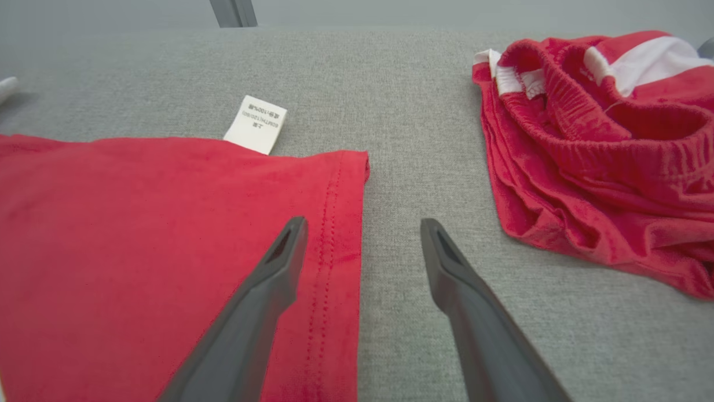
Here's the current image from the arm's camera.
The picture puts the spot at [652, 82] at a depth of 16 centimeters.
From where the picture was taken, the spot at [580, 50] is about 16 centimeters away.
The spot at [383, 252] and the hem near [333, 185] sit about 4 centimeters from each other.
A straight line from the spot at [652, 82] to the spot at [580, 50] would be 5 centimeters long.
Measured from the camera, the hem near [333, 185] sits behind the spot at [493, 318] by 7 centimeters.
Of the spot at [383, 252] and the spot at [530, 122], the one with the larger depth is the spot at [530, 122].
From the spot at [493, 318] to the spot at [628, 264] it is 11 centimeters.
